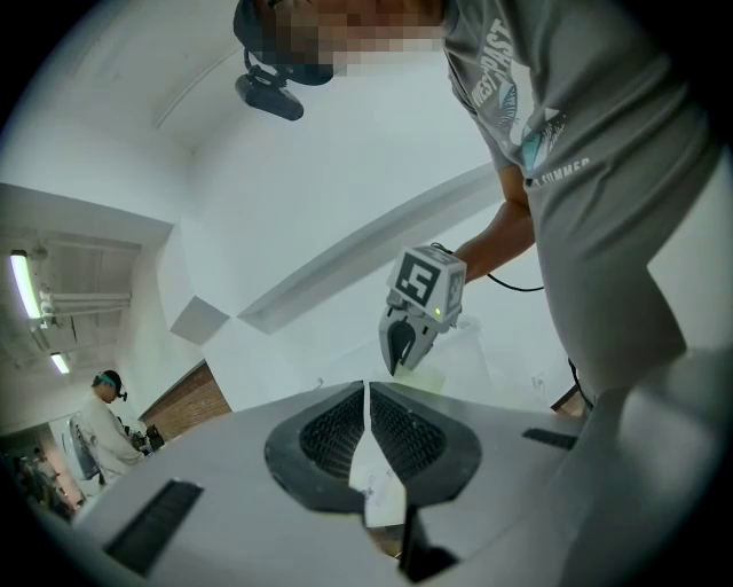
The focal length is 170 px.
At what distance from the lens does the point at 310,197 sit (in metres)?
0.64

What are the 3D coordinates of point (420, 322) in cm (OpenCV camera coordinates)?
(8.1, 4.3, 25.2)

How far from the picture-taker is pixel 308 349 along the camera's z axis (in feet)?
2.78

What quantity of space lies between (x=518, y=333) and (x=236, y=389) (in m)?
1.48

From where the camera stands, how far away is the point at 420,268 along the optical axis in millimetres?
198

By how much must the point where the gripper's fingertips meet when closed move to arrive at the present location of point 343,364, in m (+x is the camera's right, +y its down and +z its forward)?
(-0.125, 0.285, 0.690)

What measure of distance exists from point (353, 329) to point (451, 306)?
2.084 feet

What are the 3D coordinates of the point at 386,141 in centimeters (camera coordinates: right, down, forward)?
(7.6, -60.4, 55.0)

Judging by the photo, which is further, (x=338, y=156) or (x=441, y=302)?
(x=338, y=156)

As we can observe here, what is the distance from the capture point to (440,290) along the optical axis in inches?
7.41

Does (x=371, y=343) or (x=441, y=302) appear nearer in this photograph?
(x=441, y=302)

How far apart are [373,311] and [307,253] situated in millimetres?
375

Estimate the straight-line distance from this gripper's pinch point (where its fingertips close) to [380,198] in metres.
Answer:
0.62

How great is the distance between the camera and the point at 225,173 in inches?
28.78

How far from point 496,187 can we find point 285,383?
4.650ft

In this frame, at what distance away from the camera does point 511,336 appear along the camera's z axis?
0.65 m

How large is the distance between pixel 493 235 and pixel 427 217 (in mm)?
495

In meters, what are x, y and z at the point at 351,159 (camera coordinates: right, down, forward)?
(-0.064, -0.535, 0.585)

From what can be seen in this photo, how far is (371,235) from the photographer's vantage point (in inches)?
28.76

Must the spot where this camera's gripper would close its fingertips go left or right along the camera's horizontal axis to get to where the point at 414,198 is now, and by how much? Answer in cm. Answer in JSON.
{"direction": "right", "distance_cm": 16.4}

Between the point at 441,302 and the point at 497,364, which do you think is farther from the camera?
the point at 497,364

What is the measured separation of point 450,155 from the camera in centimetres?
51.6

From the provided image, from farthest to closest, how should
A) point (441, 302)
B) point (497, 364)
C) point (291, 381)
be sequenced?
point (291, 381) → point (497, 364) → point (441, 302)

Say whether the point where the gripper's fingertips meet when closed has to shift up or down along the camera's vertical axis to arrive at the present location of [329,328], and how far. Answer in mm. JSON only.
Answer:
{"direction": "down", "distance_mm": 113}

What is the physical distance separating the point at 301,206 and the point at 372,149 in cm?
36.9

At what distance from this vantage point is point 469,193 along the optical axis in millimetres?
629

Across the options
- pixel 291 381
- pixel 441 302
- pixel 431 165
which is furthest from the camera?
pixel 291 381
